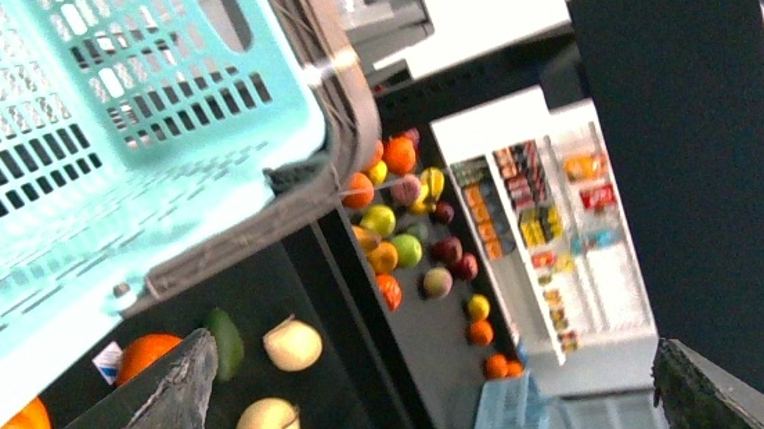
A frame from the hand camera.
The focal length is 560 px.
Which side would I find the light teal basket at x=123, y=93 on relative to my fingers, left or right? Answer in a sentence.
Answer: For the light teal basket at x=123, y=93, it's left.
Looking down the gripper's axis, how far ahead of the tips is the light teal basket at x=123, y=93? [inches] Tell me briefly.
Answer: About 14.4 inches.
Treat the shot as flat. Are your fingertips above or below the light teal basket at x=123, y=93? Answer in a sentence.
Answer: In the shot, the fingertips are below the light teal basket at x=123, y=93.
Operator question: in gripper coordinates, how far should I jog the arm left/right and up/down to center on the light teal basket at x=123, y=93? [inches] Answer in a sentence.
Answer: Move 8.5 inches to the left and 2.1 inches down.
